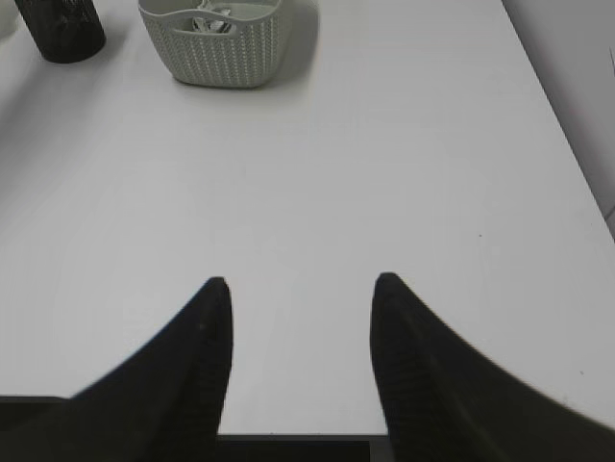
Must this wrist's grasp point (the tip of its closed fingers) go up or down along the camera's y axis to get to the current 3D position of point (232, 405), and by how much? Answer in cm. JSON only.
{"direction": "down", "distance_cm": 10.4}

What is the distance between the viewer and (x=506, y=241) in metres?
0.40

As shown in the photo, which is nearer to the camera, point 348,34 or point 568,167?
point 568,167

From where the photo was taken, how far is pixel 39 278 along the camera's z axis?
14.97 inches

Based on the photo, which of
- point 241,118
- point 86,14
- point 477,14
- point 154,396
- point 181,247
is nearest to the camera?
point 154,396

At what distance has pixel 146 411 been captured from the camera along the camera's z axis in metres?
0.07

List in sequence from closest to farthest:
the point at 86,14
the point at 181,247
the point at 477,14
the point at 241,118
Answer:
the point at 181,247
the point at 241,118
the point at 86,14
the point at 477,14

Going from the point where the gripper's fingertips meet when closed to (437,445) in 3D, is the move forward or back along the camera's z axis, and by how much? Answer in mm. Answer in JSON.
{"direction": "back", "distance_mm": 49}

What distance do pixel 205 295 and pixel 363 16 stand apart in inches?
22.90

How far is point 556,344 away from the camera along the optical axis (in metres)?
0.34

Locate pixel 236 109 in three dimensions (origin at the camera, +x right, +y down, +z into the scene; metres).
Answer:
(-0.077, -0.111, 0.504)

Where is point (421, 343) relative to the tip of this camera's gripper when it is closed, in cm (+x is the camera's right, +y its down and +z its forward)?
(2.1, -0.2, -3.5)

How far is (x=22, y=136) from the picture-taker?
483 mm

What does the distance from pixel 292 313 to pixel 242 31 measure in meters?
0.28

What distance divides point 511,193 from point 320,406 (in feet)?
0.83

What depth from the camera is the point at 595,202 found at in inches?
16.64

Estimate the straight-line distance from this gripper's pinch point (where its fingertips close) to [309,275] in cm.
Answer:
25.9

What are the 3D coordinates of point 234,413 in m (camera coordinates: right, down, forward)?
(-0.050, 0.133, 0.316)

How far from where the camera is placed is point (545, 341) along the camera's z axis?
1.131 ft

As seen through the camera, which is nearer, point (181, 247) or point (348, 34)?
point (181, 247)

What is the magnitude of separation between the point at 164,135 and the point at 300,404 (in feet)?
0.98

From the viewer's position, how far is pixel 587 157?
47.6cm

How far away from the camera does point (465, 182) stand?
0.44 m

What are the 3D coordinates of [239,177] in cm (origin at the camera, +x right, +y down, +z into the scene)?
(-6.6, -3.4, 44.4)

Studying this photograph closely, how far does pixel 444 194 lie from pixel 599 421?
20.4 centimetres

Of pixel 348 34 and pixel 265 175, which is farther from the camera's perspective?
pixel 348 34

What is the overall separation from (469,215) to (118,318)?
0.30 metres
